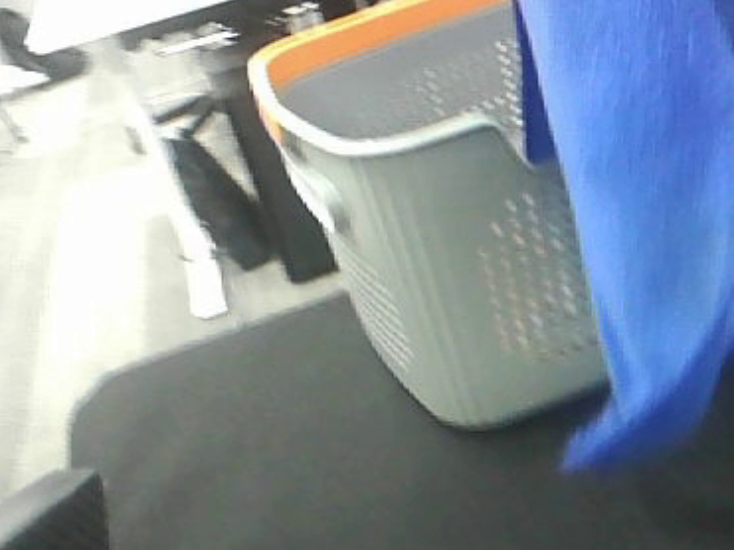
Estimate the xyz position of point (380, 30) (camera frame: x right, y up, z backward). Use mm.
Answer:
(9, 156, -635)

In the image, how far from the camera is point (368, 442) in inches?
20.54

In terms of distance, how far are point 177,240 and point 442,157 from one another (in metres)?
2.182

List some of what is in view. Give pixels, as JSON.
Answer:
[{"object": "hanging towel", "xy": [647, 137]}]

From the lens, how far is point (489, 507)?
0.459m

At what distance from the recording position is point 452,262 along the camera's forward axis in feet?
1.462

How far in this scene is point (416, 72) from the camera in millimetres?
650

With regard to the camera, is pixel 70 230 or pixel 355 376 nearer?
pixel 355 376

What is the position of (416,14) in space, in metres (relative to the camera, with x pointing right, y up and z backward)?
(0.032, 0.168, -0.639)

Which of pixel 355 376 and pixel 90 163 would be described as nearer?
pixel 355 376

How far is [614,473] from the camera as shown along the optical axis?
1.482 ft

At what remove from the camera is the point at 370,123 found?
648 millimetres

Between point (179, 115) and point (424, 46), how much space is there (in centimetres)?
219.4

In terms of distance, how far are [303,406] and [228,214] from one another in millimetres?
1784

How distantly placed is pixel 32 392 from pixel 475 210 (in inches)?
74.22

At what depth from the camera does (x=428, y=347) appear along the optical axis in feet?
1.552

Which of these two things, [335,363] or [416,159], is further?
[335,363]

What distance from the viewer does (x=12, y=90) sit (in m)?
3.962
